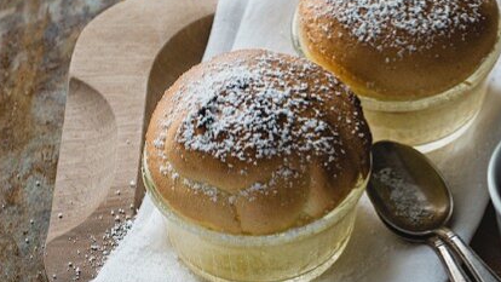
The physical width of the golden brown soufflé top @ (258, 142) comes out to three inches.
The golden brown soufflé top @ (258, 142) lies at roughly thirty inches from the camera.
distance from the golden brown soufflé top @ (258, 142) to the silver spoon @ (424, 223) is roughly three inches
